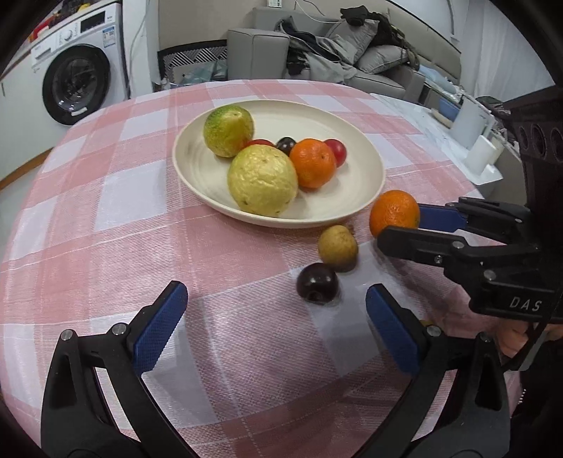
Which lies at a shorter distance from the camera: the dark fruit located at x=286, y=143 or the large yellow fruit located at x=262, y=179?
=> The large yellow fruit
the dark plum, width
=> 24 mm
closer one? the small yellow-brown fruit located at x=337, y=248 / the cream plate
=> The small yellow-brown fruit
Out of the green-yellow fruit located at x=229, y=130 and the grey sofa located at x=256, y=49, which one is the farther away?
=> The grey sofa
